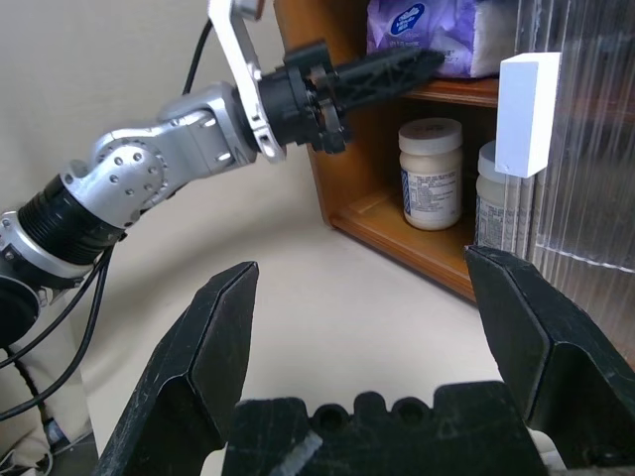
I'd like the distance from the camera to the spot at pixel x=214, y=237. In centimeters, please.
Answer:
45.4 cm
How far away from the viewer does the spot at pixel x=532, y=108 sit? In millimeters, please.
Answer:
150 mm
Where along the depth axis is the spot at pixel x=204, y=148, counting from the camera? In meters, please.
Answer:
0.251 m
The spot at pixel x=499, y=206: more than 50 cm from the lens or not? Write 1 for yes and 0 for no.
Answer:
0
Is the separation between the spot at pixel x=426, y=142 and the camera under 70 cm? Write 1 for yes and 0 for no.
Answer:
1
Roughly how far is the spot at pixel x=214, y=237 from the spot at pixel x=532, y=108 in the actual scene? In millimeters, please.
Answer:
367 mm
